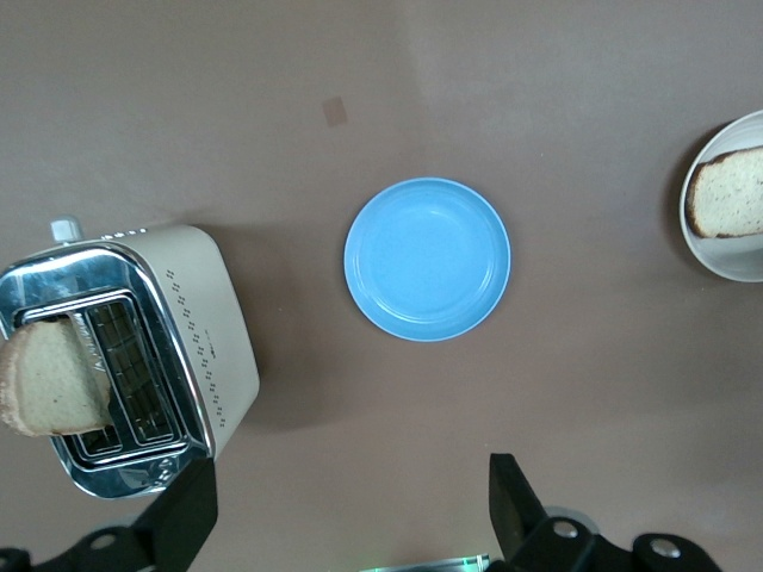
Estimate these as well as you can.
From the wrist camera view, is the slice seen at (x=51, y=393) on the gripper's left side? yes
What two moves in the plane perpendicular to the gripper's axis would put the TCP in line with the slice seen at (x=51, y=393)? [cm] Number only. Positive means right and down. [-27.6, 4.6]
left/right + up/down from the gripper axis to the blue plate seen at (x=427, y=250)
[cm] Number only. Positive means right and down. [6.1, -7.6]
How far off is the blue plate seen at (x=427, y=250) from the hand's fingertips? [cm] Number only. 42.1
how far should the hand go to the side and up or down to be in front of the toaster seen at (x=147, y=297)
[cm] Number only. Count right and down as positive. [-19.9, -3.6]
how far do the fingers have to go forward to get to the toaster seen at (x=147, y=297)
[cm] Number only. 24.2
